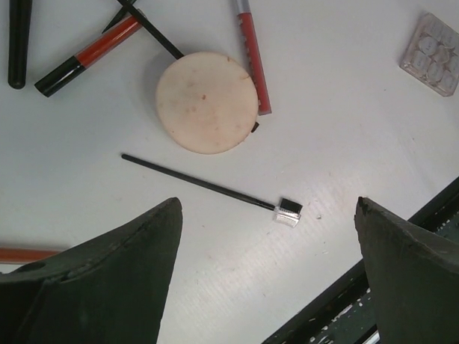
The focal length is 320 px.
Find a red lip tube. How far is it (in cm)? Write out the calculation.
Position in the image: (77, 63)
Edge pixels: (39, 91), (136, 21)
Size in pixels = sqrt((136 - 39)^2 + (91 - 21)^2) = 120 px
Physical size: about 9.5 cm
Depth = focal length * physical size / size in pixels = 320 * 9.5 / 120 = 25.3 cm
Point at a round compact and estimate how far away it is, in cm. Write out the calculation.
Position in the image: (207, 99)
Edge pixels: (184, 57), (230, 148)
Size in pixels = sqrt((230 - 184)^2 + (148 - 57)^2) = 102 px
Physical size: about 8.5 cm
Depth = focal length * physical size / size in pixels = 320 * 8.5 / 102 = 26.7 cm
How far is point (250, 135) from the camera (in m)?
0.310
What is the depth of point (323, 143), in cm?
33.2
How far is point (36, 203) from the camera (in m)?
0.265
